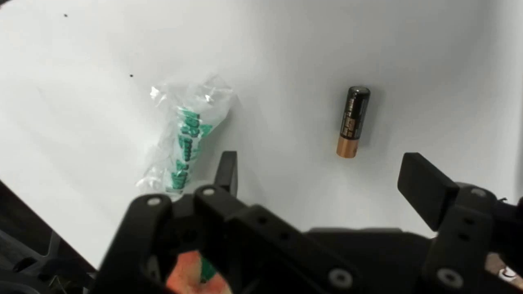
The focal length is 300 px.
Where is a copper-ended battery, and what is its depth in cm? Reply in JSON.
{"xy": [358, 95], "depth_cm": 18.9}
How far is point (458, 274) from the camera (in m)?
0.068
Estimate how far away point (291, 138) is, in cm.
21.2
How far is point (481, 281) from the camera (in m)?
0.070
